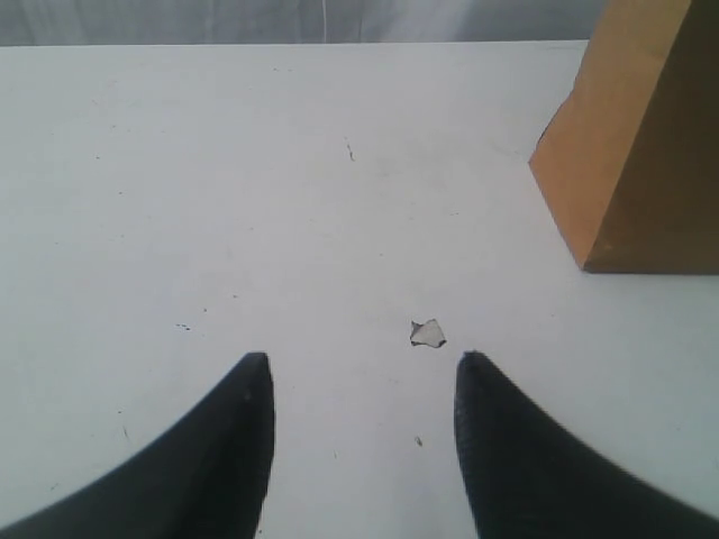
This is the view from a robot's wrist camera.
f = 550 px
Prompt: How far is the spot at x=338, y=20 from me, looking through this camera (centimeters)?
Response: Approx. 72.3 centimetres

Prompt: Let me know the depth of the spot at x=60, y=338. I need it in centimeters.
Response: Approx. 32.8 centimetres

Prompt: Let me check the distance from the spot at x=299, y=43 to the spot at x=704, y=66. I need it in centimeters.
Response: Approx. 51.7 centimetres

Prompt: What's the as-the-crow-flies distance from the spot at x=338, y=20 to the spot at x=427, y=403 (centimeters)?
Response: Approx. 57.0 centimetres

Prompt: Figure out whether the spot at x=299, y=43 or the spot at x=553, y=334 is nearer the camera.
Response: The spot at x=553, y=334

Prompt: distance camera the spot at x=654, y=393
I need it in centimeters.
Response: Approx. 31.4 centimetres

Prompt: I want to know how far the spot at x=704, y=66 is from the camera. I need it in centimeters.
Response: Approx. 32.3 centimetres

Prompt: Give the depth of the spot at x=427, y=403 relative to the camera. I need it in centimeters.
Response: Approx. 30.1 centimetres

